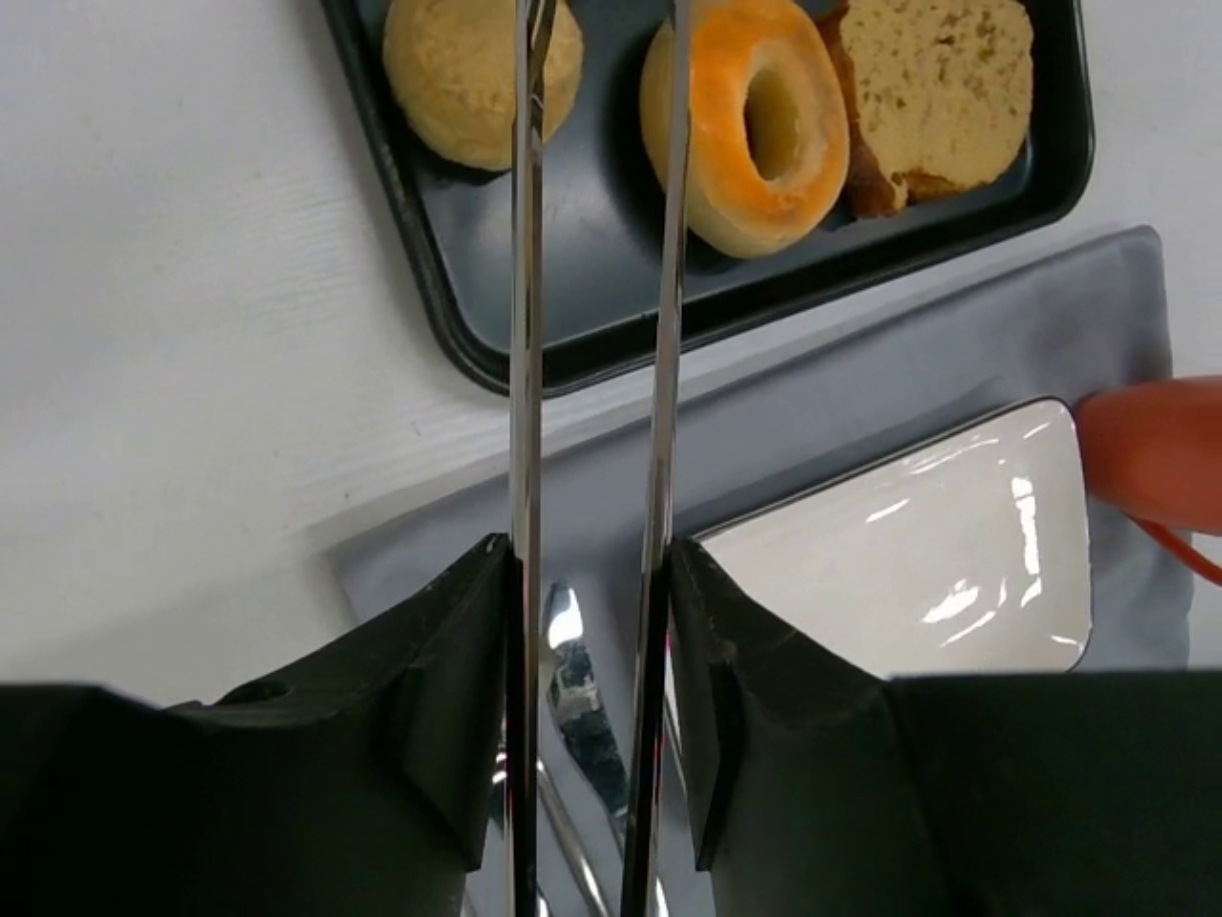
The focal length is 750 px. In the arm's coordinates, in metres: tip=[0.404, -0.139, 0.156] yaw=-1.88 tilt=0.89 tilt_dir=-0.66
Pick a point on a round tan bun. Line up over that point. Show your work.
Round tan bun: pixel (770, 123)
Spot straight below the gripper: (451, 486)
Gap right in the picture ≈ 0.121 m
Gap up in the picture ≈ 0.140 m
Picture right, in the arm's axes = (cos(yaw), sin(yaw)) = (cos(-1.88), sin(-1.88)) = (-0.304, -0.953)
Picture up, in the arm's axes = (-sin(yaw), cos(yaw)) = (0.953, -0.304)
Move = gap right × picture right + gap up × picture up = 0.121 × (-0.304, -0.953) + 0.140 × (0.953, -0.304) = (0.097, -0.158) m
Target = tip + move = (0.404, -0.139) + (0.097, -0.158) = (0.501, -0.297) m
Distance to move = √(0.097² + (-0.158)²) = 0.185 m
Lined up before moving (within 0.02 m)? 0.185 ≥ 0.02, so no
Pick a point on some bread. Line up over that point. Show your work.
Bread: pixel (936, 71)
Spot straight below the gripper: (451, 486)
Gap right in the picture ≈ 0.207 m
Gap up in the picture ≈ 0.174 m
Picture right, in the arm's axes = (cos(yaw), sin(yaw)) = (cos(-1.88), sin(-1.88)) = (-0.304, -0.953)
Picture up, in the arm's axes = (-sin(yaw), cos(yaw)) = (0.953, -0.304)
Move = gap right × picture right + gap up × picture up = 0.207 × (-0.304, -0.953) + 0.174 × (0.953, -0.304) = (0.103, -0.250) m
Target = tip + move = (0.404, -0.139) + (0.103, -0.250) = (0.507, -0.389) m
Distance to move = √(0.103² + (-0.250)²) = 0.270 m
Lined up before moving (within 0.02 m)? 0.270 ≥ 0.02, so no
